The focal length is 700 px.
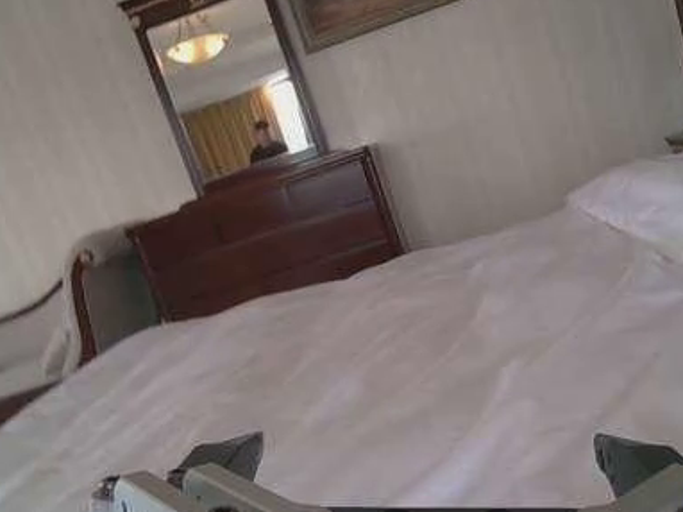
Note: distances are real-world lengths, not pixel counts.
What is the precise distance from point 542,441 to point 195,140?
10.744 feet

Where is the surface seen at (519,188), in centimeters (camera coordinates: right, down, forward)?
(90.0, -33.7, 349.3)

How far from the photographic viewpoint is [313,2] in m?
3.442

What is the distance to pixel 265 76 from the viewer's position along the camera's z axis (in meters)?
3.524

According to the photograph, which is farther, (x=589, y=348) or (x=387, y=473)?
(x=589, y=348)

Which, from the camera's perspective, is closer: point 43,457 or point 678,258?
point 678,258

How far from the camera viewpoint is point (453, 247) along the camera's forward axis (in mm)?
1576

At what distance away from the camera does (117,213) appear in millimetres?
3755

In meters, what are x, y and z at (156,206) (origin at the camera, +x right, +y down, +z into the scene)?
(-0.948, -0.251, 3.726)

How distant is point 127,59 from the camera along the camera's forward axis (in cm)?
360.8

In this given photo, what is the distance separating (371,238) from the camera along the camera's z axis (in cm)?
314.0

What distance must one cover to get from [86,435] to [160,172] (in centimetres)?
279.1

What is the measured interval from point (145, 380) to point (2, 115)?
9.801 ft

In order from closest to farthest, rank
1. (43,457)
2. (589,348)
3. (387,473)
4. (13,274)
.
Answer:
(387,473), (589,348), (43,457), (13,274)

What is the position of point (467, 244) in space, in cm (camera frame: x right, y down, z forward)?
(28.8, -2.6, 158.2)

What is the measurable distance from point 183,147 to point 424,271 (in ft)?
8.312

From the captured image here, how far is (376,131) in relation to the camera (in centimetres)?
353.1

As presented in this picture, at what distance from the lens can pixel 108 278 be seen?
126.53 inches

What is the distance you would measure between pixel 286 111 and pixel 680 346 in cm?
307.7

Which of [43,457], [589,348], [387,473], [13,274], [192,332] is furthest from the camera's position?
[13,274]

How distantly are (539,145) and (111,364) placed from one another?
2.570 metres

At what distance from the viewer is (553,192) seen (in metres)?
3.474

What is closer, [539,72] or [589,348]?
[589,348]
